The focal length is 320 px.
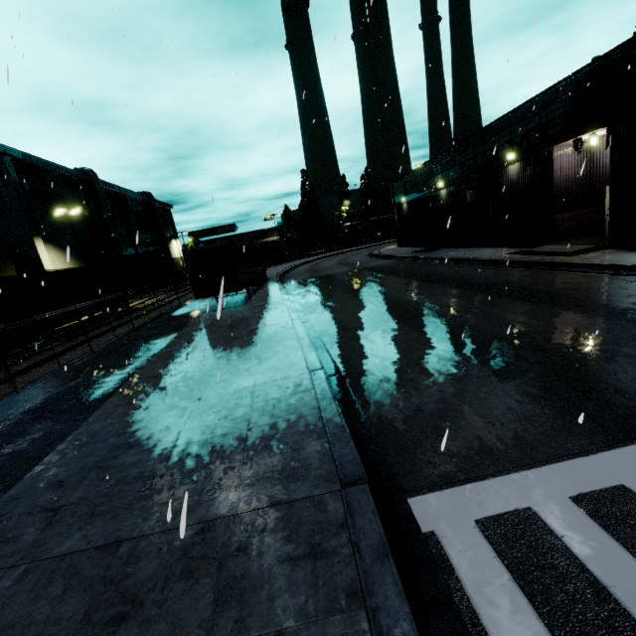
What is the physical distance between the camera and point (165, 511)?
12.8ft

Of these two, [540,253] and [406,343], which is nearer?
[406,343]

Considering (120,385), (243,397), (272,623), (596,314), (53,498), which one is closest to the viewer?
(272,623)

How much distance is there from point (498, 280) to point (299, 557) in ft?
45.3

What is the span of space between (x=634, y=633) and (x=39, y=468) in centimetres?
770

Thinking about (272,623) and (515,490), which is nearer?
(272,623)

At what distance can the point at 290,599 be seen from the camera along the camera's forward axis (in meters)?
2.67

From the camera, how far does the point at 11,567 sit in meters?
3.53

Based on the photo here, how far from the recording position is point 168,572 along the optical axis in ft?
10.2

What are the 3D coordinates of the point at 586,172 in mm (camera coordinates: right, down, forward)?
(14199, -7690, 16797)

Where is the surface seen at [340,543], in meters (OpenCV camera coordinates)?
(0.22, 2.18, 3.08)

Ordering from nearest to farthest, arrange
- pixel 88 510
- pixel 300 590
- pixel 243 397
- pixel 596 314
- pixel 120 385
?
1. pixel 300 590
2. pixel 88 510
3. pixel 243 397
4. pixel 596 314
5. pixel 120 385

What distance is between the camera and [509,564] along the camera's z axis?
286 cm

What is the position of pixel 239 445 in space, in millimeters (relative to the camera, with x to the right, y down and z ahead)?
(-1217, 1992, 4961)

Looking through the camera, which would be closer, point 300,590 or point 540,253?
point 300,590

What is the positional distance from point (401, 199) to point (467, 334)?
33254 mm

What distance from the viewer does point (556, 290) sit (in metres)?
10.7

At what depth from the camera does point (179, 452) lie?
5090 mm

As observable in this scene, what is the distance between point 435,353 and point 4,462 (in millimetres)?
9608

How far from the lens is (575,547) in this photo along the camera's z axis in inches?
114

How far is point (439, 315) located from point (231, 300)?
595 inches

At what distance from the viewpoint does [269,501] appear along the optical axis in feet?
12.3

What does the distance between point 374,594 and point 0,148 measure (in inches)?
1574
